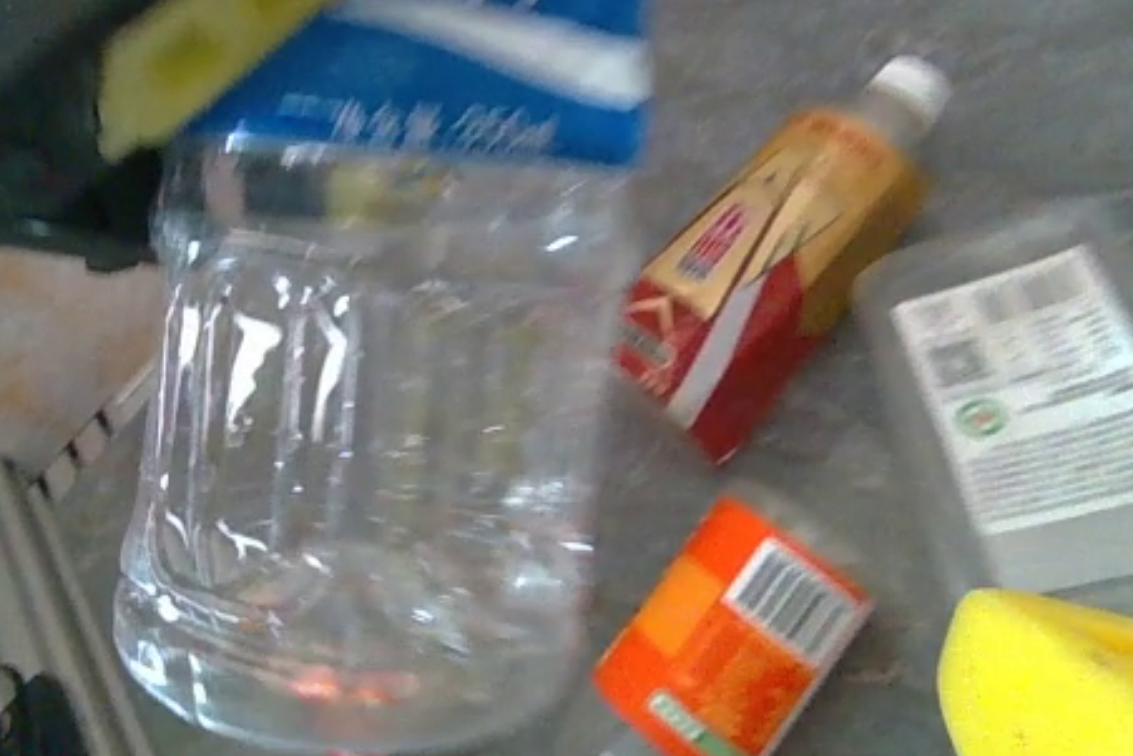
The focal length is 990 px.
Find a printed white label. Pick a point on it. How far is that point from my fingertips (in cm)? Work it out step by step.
Where the fingertips would meet: at (453, 637), depth ≈ 9.3 cm
Printed white label: at (1061, 425), depth ≈ 28.8 cm
Forward = object depth - fingertip depth = 28.8 - 9.3 = 19.5 cm
Right of the fingertips ≈ 18.1 cm
Down from the fingertips ≈ 1.1 cm
Straight-line distance = sqrt(forward^2 + right^2 + down^2) = sqrt(19.5^2 + 18.1^2 + 1.1^2) = 26.6 cm
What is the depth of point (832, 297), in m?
0.378
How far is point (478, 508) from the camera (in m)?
0.125
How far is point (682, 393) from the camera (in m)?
0.355
